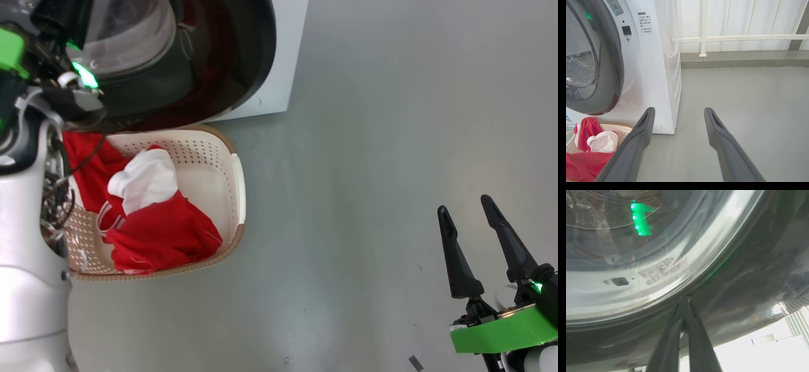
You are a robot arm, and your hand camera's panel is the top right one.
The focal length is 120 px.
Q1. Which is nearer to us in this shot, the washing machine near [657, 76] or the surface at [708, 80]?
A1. the washing machine near [657, 76]

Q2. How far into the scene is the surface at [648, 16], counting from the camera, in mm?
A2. roughly 311 millimeters

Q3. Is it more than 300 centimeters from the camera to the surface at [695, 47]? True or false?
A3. false

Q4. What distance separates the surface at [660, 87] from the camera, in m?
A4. roughly 0.421 meters

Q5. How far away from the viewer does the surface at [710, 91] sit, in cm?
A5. roughly 90.7 centimeters

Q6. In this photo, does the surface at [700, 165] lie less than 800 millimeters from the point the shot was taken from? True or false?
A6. true

